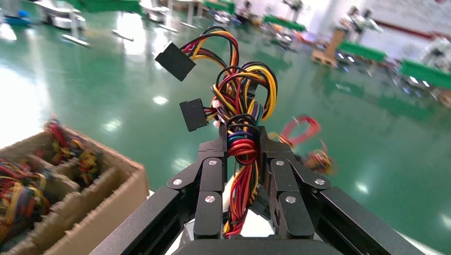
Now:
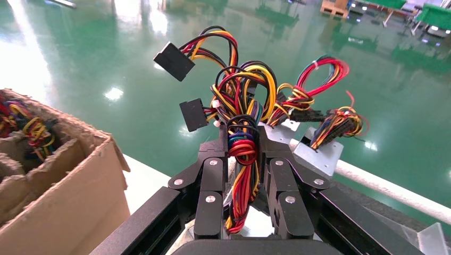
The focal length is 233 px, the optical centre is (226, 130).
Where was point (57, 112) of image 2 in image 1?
[101, 146]
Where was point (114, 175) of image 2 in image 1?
[142, 197]
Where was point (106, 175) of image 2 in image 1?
[138, 197]
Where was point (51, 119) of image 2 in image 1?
[97, 151]
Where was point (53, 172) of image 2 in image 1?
[98, 193]
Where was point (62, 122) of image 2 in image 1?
[105, 154]
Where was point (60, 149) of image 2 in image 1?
[104, 174]
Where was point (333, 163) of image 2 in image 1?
hidden
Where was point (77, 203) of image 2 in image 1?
[117, 218]
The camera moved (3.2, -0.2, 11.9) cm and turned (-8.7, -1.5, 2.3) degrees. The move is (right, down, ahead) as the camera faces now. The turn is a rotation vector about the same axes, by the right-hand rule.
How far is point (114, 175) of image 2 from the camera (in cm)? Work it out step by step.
Match in image 1: (142, 197)
Lens distortion: small
With the camera's turn undone = (142, 197) rotated by (8.7, 1.5, -2.3) degrees = (153, 163)
Disparity in x = 153 - 114 = 39 px
Pixels from centre = 153 - 226 = -73 px
Depth = (focal length * move right - pixels from centre * move ahead) / disparity = (233 * 3.2 - (-73) * 11.9) / 39 = (745.6 - (-868.7)) / 39 = 1614.3 / 39 = 41.4 cm
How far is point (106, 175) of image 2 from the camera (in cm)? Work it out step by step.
Match in image 1: (138, 197)
Lens distortion: small
With the camera's turn undone = (138, 197) rotated by (8.7, 1.5, -2.3) degrees = (150, 163)
Disparity in x = 150 - 106 = 44 px
Pixels from centre = 150 - 226 = -76 px
Depth = (focal length * move right - pixels from centre * move ahead) / disparity = (233 * 3.2 - (-76) * 11.9) / 44 = (745.6 - (-904.4)) / 44 = 1650 / 44 = 37.5 cm
